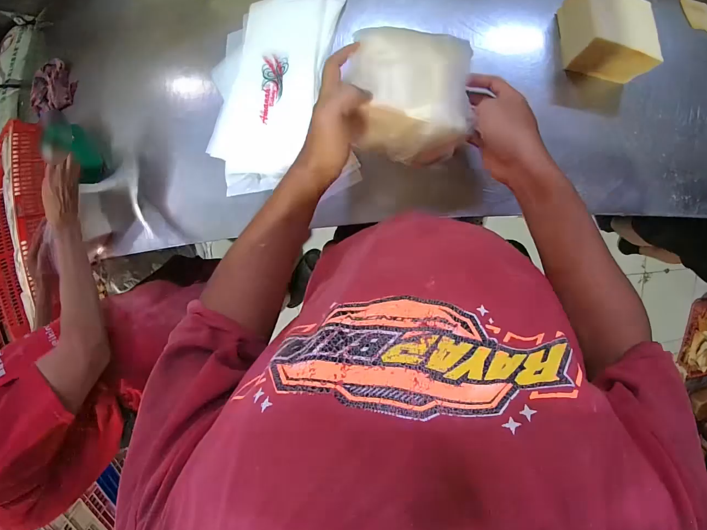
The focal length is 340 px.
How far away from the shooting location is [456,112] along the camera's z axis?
305 millimetres

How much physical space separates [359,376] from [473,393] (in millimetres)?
67

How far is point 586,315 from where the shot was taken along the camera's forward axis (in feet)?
0.766

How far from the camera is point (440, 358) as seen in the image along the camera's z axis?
0.192m

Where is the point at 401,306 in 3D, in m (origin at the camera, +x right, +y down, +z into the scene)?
(0.032, 0.028, 0.224)

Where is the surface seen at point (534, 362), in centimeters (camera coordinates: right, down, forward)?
(11.2, 6.2, 18.3)

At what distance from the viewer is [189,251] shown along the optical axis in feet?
4.654

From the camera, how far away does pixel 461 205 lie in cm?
47.2

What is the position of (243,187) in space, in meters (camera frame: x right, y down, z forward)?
(-0.174, -0.120, 0.498)

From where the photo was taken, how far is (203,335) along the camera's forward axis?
0.282 meters

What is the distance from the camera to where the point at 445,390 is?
0.177 meters

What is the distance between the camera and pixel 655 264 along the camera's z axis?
1068mm

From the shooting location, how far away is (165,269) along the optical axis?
845 mm
